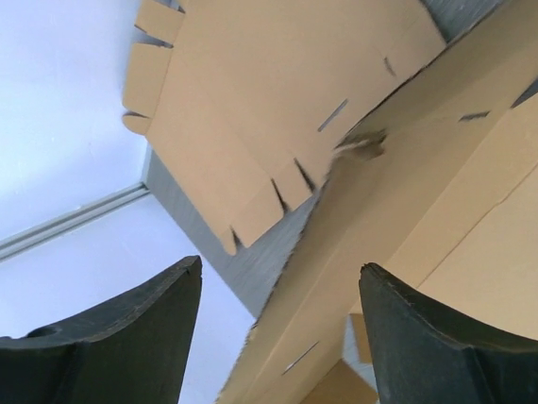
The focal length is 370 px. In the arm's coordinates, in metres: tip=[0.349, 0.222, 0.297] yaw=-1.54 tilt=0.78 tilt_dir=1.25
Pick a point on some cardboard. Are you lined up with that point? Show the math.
Cardboard: pixel (243, 108)
Spot straight below the gripper: (502, 110)
Gap right in the picture ≈ -0.321 m
Gap up in the picture ≈ -0.069 m
Picture right, in the arm's axes = (cos(yaw), sin(yaw)) = (cos(-1.54), sin(-1.54)) = (0.031, -1.000)
Picture up, in the arm's axes = (-sin(yaw), cos(yaw)) = (1.000, 0.031)
Move = gap right · picture right + gap up · picture up = -0.321 · (0.031, -1.000) + (-0.069) · (1.000, 0.031) = (-0.079, 0.319) m
Target = tip + move = (0.349, 0.222) + (-0.079, 0.319) = (0.270, 0.541) m
Length of the move = √((-0.079)² + 0.319²) = 0.329 m
Lined up (within 0.02 m)? 0.329 ≥ 0.02, so no
